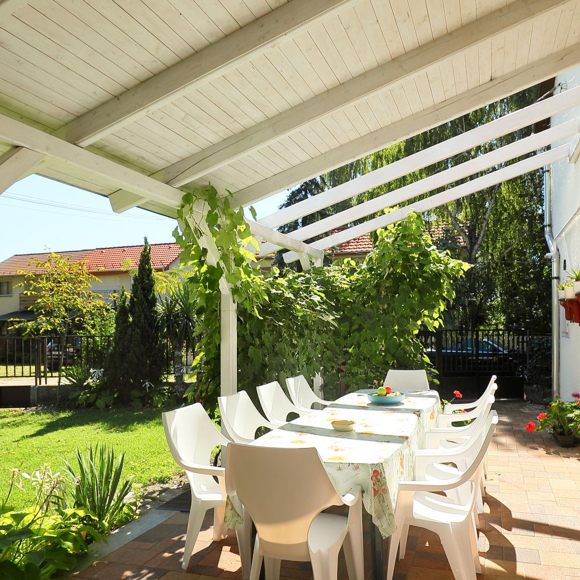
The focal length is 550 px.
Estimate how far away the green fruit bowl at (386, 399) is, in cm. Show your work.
Edge pixels: (369, 401), (404, 398)
Physical size: about 28.0 cm
Size in the image = sqrt((404 - 369)^2 + (401 - 398)^2) = 35 px
Depth = focal length * physical size / size in the image = 550 * 28.0 / 35 = 440.0 cm
